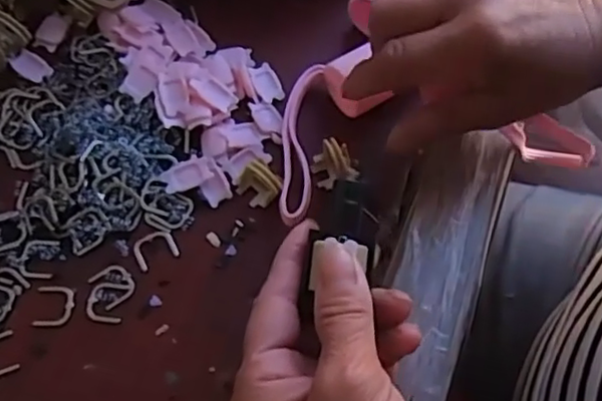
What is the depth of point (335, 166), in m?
0.320
